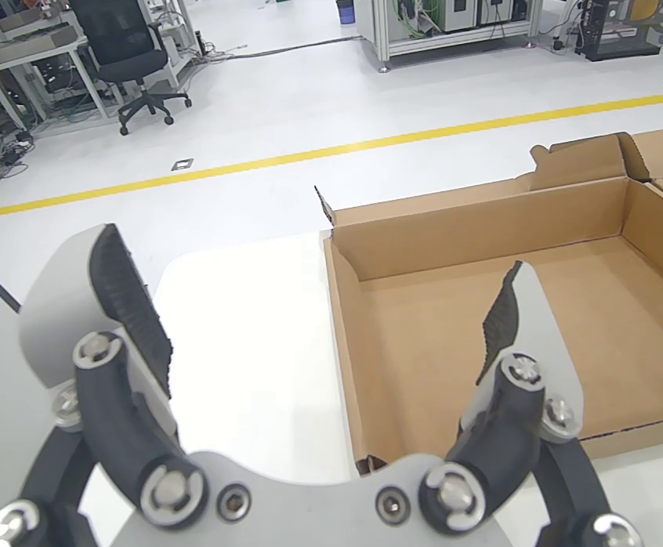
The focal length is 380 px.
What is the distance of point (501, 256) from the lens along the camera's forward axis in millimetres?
407

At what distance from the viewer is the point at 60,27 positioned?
2.74m

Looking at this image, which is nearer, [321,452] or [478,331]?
[321,452]

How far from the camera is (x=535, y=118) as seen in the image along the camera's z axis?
2.01 meters

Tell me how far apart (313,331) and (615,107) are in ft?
8.03

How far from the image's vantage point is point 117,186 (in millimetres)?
2177

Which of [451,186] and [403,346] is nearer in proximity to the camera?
[403,346]

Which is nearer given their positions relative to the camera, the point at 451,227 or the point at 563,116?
the point at 451,227

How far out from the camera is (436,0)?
2.68 m

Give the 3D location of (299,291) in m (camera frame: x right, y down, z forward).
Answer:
(-0.035, 0.020, 0.422)

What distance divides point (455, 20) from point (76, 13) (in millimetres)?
2831

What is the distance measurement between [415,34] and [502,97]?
102.9 cm

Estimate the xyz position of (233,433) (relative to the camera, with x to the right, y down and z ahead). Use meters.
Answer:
(-0.083, 0.134, 0.319)

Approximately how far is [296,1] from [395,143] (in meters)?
4.09

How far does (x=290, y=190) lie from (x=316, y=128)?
26.41 inches

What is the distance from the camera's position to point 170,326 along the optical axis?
408 millimetres

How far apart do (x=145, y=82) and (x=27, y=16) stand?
1481 millimetres

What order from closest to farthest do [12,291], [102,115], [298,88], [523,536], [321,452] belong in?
[523,536], [321,452], [12,291], [298,88], [102,115]

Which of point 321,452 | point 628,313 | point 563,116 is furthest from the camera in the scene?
point 563,116

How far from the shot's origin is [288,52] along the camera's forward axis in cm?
348.0

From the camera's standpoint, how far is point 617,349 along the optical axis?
0.31m

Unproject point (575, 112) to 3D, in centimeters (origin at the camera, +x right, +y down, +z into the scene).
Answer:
(135.1, -88.5, 201.1)

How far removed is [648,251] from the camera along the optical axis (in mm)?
370
